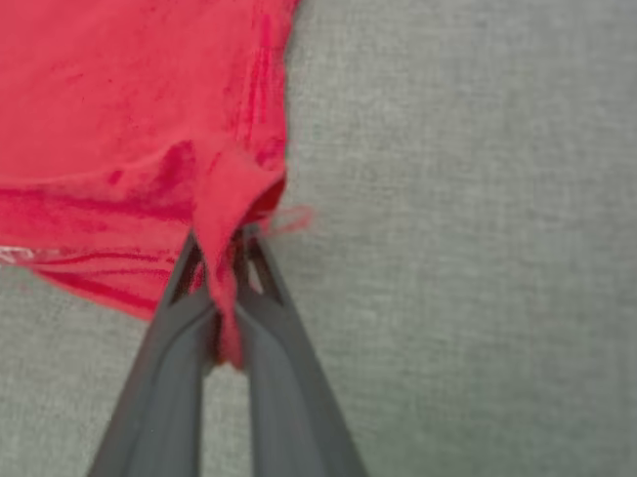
Work out how far the surface at [111, 320] is from the camera's viewpoint. Report lengths in millimeters. Use a full sentence.
Answer:
From where the picture was taken, the surface at [111, 320] is about 139 millimetres away.
Checking: how far is the surface at [165, 100] from my camera right now? Report lengths in millimeters. Tell me briefly.
Answer:
The depth of the surface at [165, 100] is 160 millimetres.
How far does the surface at [139, 233] sit from the surface at [111, 320]? Report lengths in millimeters. Use a full sentence.
Answer:
The Euclidean distance from the surface at [111, 320] to the surface at [139, 233] measures 28 millimetres.
Work out how far the surface at [392, 321] is from the camera's viewpoint. Report lengths in millimeters. Use a full sentence.
Answer:
The estimated depth of the surface at [392, 321] from the camera is 141 millimetres.
Checking: how far is the surface at [21, 368] from my camera right now? Report lengths in millimeters. Tell me briefly.
Answer:
The scene depth at the surface at [21, 368] is 134 millimetres.
The surface at [139, 233] or the surface at [528, 75], which one's closer? Use a full sentence.
Answer:
Of the surface at [528, 75] and the surface at [139, 233], the one in front from the camera's view is the surface at [139, 233].
